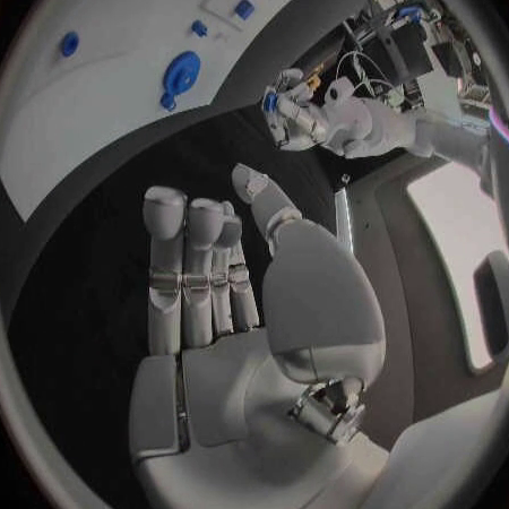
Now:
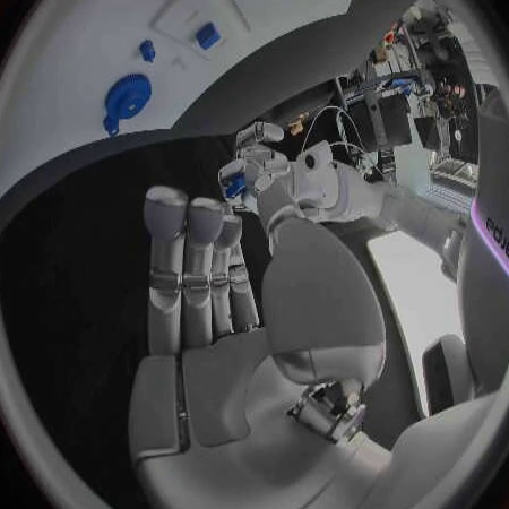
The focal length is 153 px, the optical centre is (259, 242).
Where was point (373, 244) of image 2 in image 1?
[413, 188]
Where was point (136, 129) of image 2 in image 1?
[190, 102]
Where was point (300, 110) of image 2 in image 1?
[316, 62]
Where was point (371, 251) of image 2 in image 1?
[411, 195]
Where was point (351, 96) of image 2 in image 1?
[362, 35]
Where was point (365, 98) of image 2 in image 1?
[378, 34]
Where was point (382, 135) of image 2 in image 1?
[403, 67]
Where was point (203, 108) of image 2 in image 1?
[236, 76]
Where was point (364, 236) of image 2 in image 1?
[404, 182]
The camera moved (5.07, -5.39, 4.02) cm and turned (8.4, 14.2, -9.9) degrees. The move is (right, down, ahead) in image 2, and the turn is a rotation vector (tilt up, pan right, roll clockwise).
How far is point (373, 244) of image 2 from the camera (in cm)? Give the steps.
Match in image 1: (413, 188)
Lens distortion: too large to triangulate
Estimated depth ≈ 213.5 cm
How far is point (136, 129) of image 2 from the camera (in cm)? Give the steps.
Match in image 1: (190, 102)
Lens distortion: too large to triangulate
Estimated depth ≈ 18.6 cm
